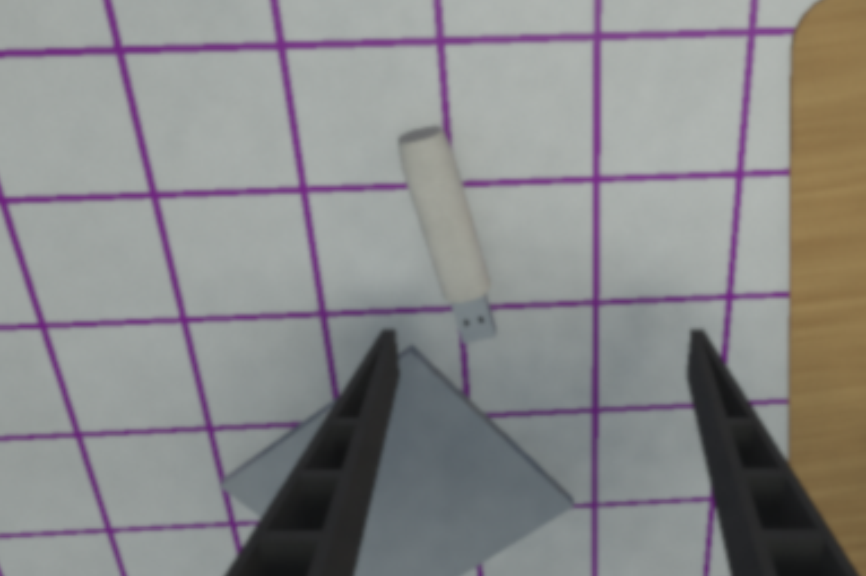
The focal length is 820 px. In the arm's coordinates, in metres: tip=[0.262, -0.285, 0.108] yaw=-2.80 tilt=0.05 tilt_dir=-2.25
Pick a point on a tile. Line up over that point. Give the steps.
Tile: at (426, 489)
Going straight down, the gripper lands at: (539, 288)
Error right in the picture ~ -0.030 m
Error up in the picture ~ -0.060 m
Picture right, in the arm's axes = (cos(yaw), sin(yaw)) = (cos(-2.80), sin(-2.80)) = (-0.942, -0.335)
Picture up, in the arm's axes = (-sin(yaw), cos(yaw)) = (0.335, -0.942)
Move = error right * picture right + error up * picture up = -0.030 * (-0.942, -0.335) + (-0.060) * (0.335, -0.942) = (0.008, 0.067) m
Goal = tip + move = (0.262, -0.285) + (0.008, 0.067) = (0.270, -0.218) m
Length of the move = sqrt(0.008**2 + 0.067**2) = 0.067 m
Already lined up (within 0.02 m)? 0.067 >= 0.02, so no
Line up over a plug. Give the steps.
Plug: at (448, 229)
Going straight down, the gripper lands at: (539, 288)
Error right in the picture ~ -0.020 m
Error up in the picture ~ 0.022 m
Picture right, in the arm's axes = (cos(yaw), sin(yaw)) = (cos(-2.80), sin(-2.80)) = (-0.942, -0.335)
Picture up, in the arm's axes = (-sin(yaw), cos(yaw)) = (0.335, -0.942)
Move = error right * picture right + error up * picture up = -0.020 * (-0.942, -0.335) + 0.022 * (0.335, -0.942) = (0.026, -0.014) m
Goal = tip + move = (0.262, -0.285) + (0.026, -0.014) = (0.288, -0.299) m
Length of the move = sqrt(0.026**2 + (-0.014)**2) = 0.030 m
Already lined up (within 0.02 m)? 0.030 >= 0.02, so no
